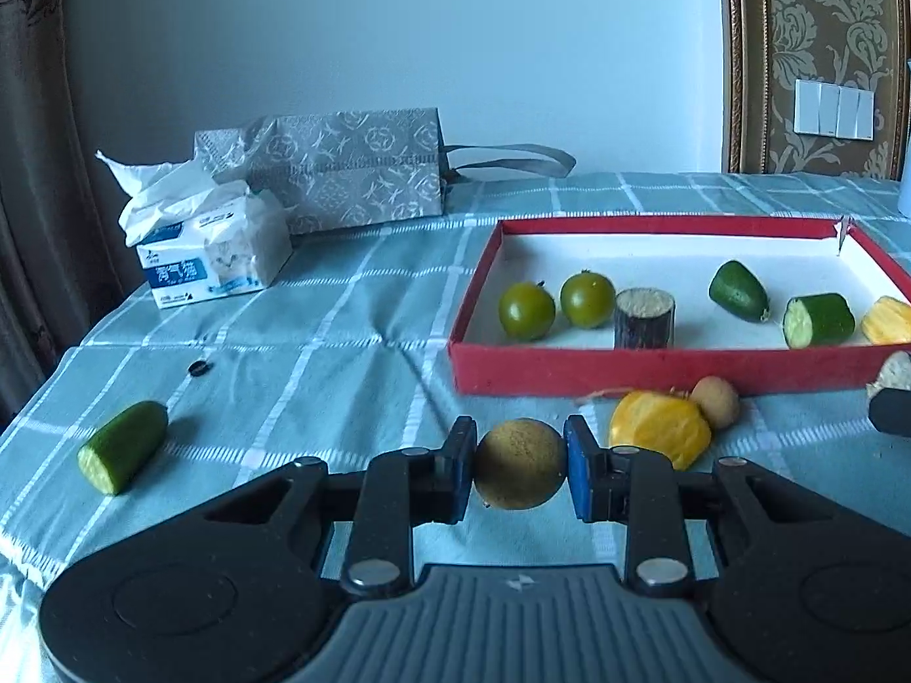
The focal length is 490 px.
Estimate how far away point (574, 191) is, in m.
0.568
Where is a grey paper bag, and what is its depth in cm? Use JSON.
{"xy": [347, 169], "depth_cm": 48.7}
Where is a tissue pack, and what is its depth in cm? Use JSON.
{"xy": [210, 250], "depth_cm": 36.0}
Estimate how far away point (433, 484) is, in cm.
9.8
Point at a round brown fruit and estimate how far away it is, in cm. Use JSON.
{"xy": [519, 464], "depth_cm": 12.2}
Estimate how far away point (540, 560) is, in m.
0.173
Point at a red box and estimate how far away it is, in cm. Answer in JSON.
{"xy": [657, 375], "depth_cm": 23.5}
